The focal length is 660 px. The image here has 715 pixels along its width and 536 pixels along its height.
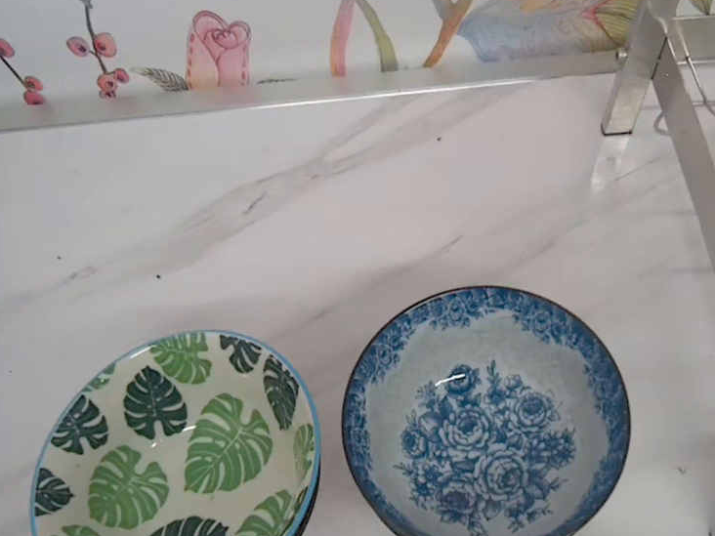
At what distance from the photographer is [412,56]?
20.21 inches

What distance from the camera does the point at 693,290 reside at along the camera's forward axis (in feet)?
1.21

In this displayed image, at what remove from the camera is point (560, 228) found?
40.2 cm

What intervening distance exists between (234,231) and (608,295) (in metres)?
0.23

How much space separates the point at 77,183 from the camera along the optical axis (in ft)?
1.49

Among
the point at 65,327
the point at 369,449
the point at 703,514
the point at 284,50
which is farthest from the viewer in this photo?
the point at 284,50

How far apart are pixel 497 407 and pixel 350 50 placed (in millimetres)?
297

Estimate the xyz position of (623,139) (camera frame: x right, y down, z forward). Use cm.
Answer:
(17.8, -7.8, 43.8)

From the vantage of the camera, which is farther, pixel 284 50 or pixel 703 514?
pixel 284 50

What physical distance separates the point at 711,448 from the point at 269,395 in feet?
0.74

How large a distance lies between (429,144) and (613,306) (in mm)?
159

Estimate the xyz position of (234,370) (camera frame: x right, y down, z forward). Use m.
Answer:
(-0.055, 0.046, 0.307)

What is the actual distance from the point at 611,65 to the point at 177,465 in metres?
0.41

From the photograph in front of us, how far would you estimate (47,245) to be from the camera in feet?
1.40

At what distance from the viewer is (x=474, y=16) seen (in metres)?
0.49

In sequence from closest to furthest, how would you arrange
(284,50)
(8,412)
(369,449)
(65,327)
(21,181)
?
(369,449) → (8,412) → (65,327) → (21,181) → (284,50)

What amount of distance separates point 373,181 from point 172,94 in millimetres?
182

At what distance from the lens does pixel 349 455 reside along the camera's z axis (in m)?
0.26

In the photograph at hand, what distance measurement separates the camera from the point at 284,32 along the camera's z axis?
19.52 inches

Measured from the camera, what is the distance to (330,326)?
0.38 metres

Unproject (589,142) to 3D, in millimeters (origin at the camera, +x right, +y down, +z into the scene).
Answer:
(155, -75, 439)

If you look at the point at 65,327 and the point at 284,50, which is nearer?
the point at 65,327

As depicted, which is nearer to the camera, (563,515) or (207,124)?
(563,515)
